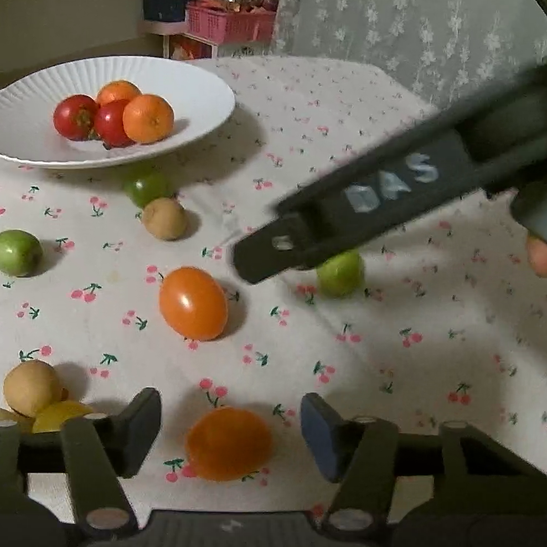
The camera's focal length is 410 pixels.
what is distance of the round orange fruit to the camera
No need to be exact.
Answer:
15 centimetres
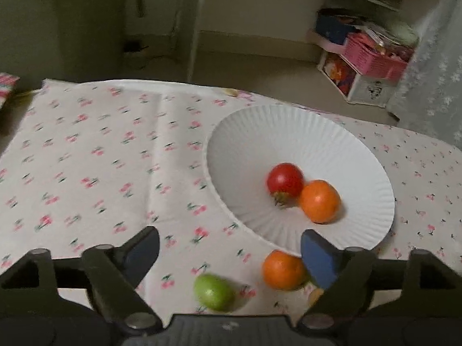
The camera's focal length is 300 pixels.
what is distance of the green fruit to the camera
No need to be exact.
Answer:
21 centimetres
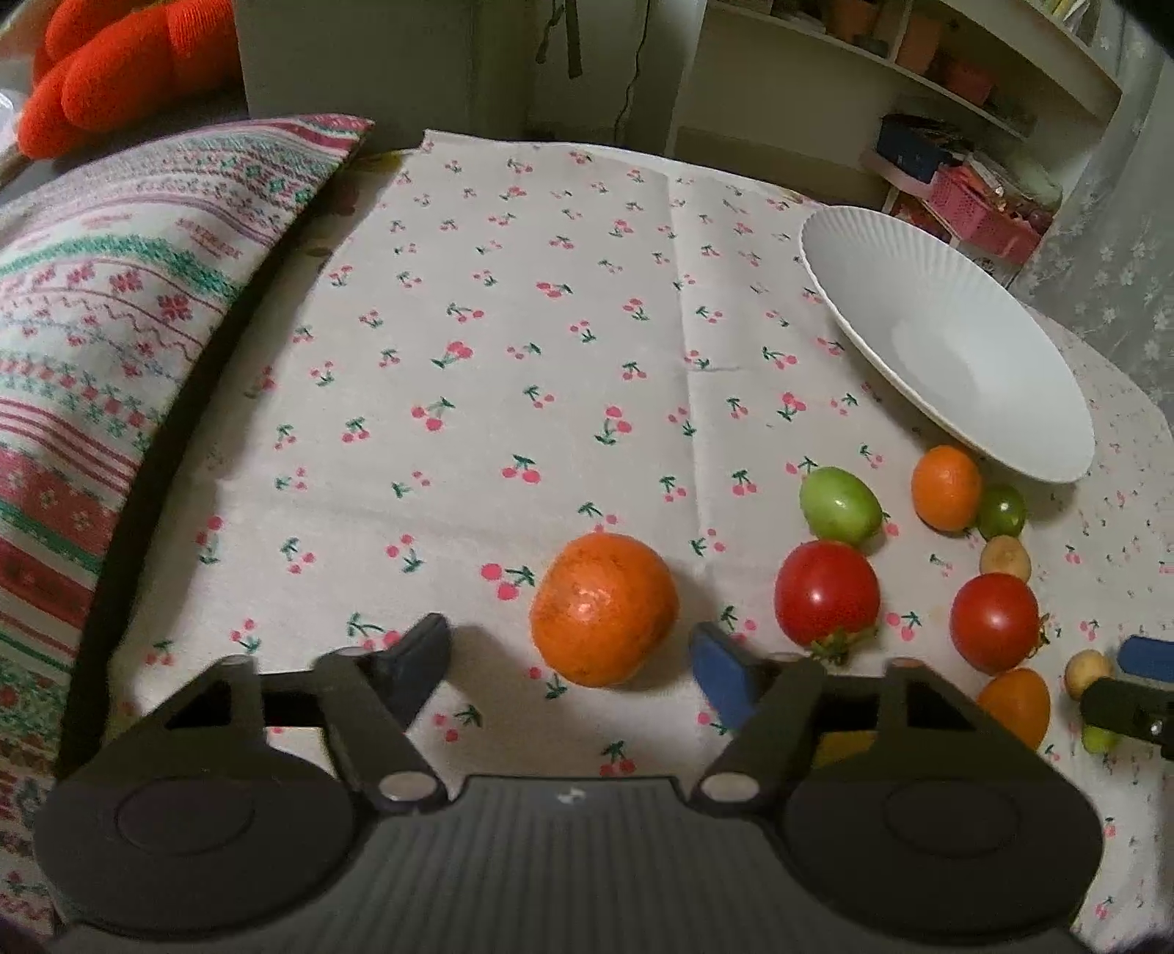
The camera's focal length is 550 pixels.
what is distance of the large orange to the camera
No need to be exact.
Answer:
14 centimetres
